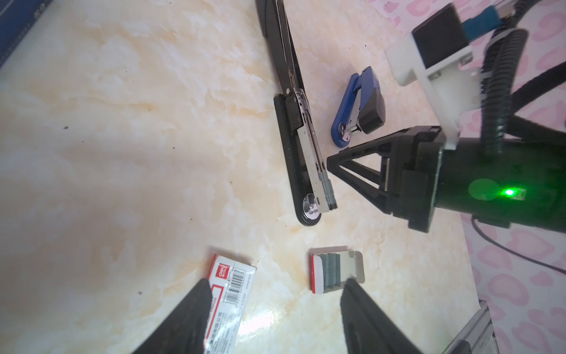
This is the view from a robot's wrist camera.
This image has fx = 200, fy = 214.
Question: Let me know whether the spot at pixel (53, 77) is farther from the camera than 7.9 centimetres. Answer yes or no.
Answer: yes

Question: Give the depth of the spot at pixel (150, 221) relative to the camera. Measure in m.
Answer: 0.152 metres

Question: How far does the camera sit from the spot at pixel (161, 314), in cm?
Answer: 14.5 centimetres

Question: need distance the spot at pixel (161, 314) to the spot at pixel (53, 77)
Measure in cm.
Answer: 17.3 centimetres

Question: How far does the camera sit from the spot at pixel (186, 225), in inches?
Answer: 6.5 inches

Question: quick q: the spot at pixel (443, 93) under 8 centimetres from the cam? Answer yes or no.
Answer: no

